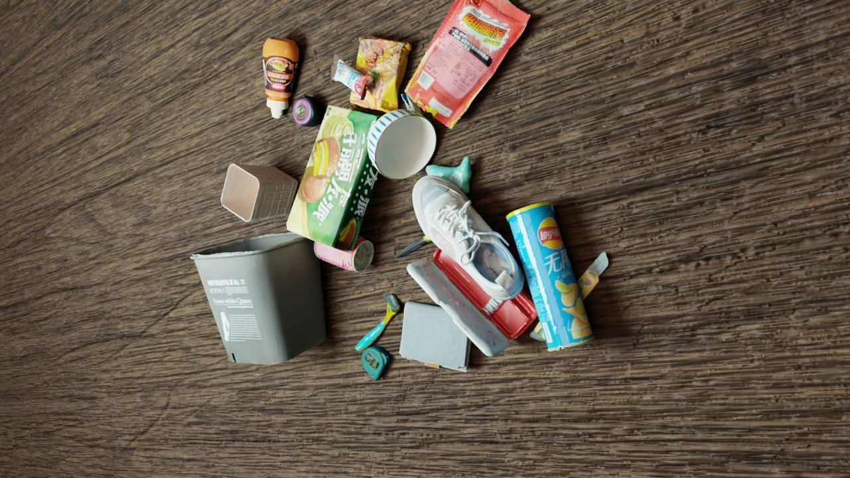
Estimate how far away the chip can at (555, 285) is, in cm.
89.7
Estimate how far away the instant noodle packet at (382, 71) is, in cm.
105.4
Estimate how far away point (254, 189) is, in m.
1.15
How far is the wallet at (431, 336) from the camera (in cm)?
105.0
